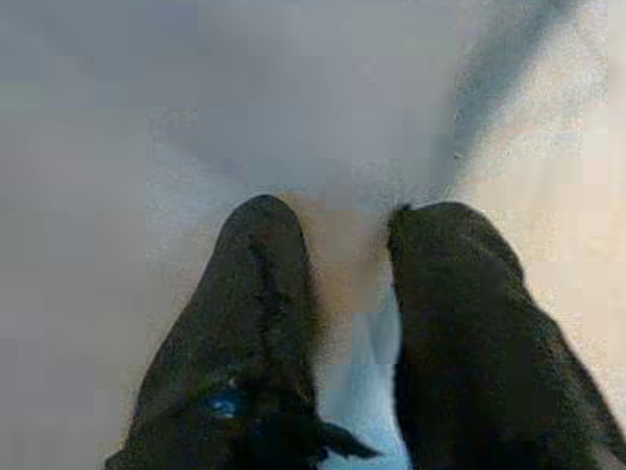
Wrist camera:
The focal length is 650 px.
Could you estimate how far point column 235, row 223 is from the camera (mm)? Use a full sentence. From the viewpoint of this photo, point column 235, row 223 is 91 mm away.
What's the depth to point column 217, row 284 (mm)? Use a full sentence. The depth of point column 217, row 284 is 77 mm.
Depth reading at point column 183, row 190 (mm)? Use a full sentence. Looking through the camera, point column 183, row 190 is about 103 mm away.
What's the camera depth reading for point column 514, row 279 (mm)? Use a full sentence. In camera coordinates, point column 514, row 279 has a depth of 79 mm.
